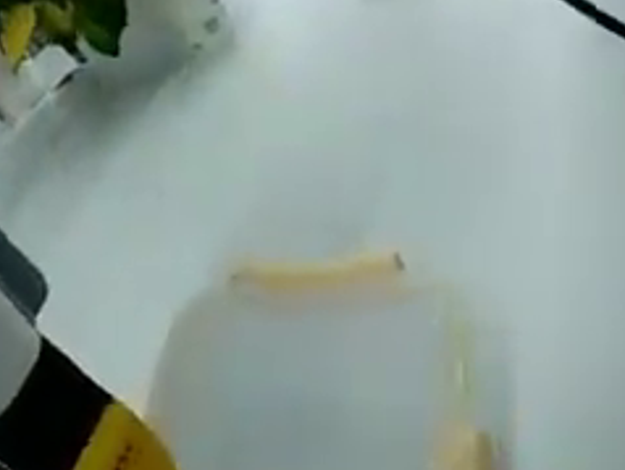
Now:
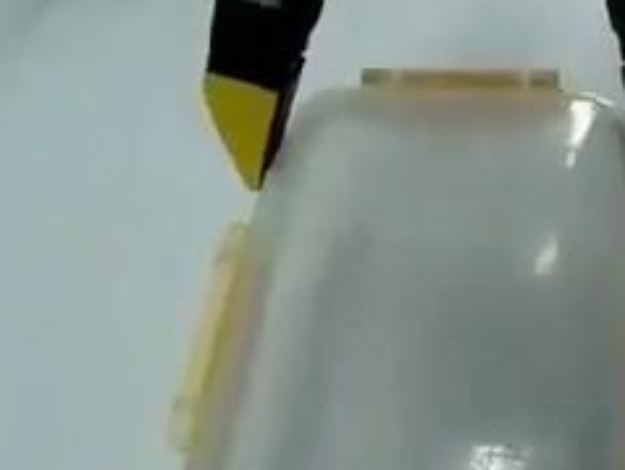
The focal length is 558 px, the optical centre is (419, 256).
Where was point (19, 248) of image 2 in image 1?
out of view
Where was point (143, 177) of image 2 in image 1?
hidden
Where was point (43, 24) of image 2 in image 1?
out of view
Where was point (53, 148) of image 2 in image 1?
hidden
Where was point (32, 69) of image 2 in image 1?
out of view
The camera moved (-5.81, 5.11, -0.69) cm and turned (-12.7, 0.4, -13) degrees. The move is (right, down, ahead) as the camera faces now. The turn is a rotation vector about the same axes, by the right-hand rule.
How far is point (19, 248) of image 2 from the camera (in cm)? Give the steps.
In image 1: out of view, so can't triangulate
Depth ~ 25.2 cm
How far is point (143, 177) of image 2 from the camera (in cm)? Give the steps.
In image 1: hidden, so can't triangulate
Depth ~ 26.1 cm
